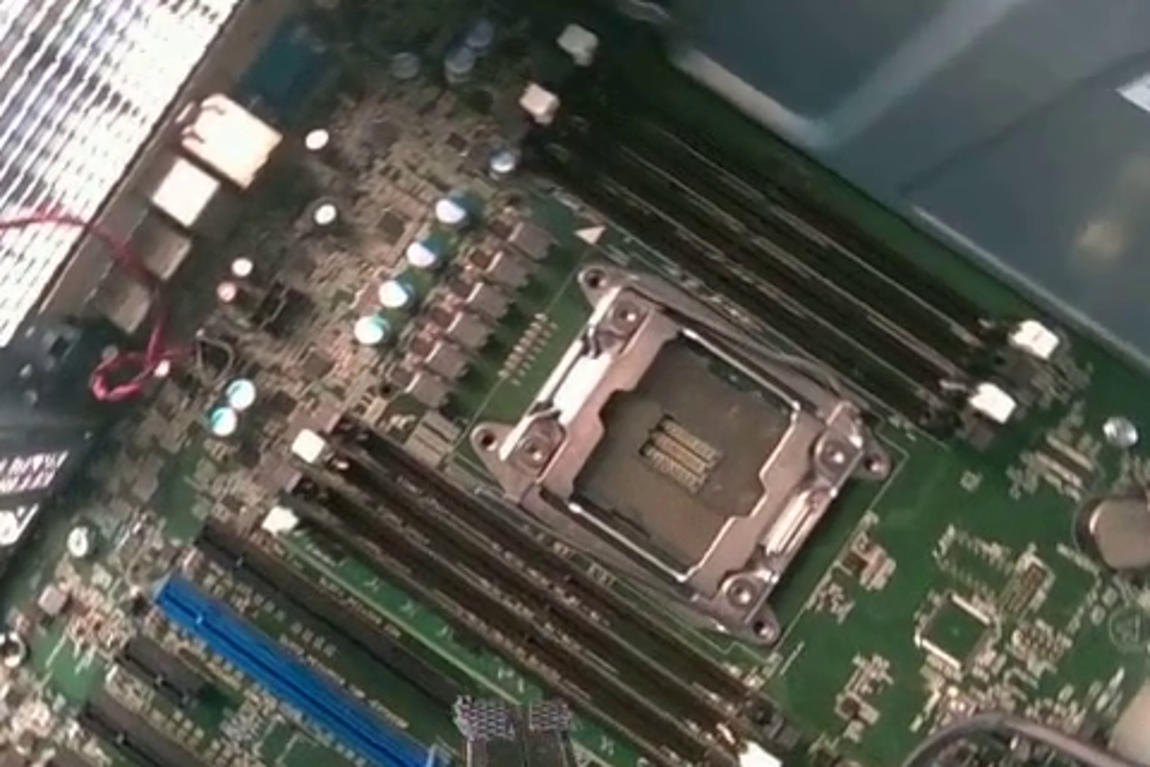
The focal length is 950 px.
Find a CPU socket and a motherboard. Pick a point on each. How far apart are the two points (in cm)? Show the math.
CPU socket: pixel (684, 449), depth ≈ 27.1 cm
Motherboard: pixel (566, 396), depth ≈ 26.9 cm
Gap in the image plane ≈ 3.7 cm
Depth gap = 27.1 - 26.9 = 0.2 cm
Total distance = sqrt(gap in the image plane^2 + depth gap^2) = sqrt(3.7^2 + 0.2^2) = 3.7 cm
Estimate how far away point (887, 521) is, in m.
0.268
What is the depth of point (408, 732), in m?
0.274
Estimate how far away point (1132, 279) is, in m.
0.226
